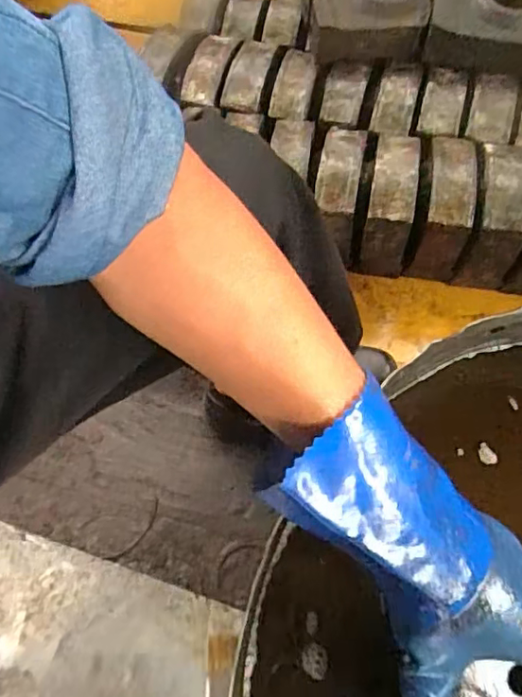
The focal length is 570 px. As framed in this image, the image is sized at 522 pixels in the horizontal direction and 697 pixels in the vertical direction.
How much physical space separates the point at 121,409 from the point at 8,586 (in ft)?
0.860

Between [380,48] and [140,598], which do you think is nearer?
[140,598]

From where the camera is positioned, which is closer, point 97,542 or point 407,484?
point 407,484

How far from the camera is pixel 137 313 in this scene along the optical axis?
307 mm

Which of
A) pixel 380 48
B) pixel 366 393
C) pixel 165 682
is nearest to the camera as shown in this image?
pixel 366 393

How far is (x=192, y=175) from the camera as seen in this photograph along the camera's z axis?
11.08 inches

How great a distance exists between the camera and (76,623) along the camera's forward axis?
0.743m

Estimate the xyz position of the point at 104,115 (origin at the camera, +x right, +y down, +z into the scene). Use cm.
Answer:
(-6.6, -9.8, 23.0)

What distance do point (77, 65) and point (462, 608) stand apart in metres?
0.325

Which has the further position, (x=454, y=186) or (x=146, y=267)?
(x=454, y=186)

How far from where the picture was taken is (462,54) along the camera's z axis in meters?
0.856

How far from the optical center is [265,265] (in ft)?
0.968

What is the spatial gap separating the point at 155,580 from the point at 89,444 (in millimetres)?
207

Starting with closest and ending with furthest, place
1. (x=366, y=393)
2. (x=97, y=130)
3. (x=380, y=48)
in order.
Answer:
(x=97, y=130) → (x=366, y=393) → (x=380, y=48)

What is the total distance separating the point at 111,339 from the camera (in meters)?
0.378

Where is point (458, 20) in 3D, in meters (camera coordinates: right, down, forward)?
(0.304, -0.507, 0.844)

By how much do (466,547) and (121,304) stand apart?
22.4 cm

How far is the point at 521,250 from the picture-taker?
31.65 inches

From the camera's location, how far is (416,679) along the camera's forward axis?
0.333 meters

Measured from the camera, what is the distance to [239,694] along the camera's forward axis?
44.5 centimetres

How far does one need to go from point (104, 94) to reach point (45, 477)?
706 mm

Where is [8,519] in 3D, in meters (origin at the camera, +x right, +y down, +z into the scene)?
(-0.348, 0.232, 0.807)

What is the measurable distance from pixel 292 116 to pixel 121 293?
2.247ft
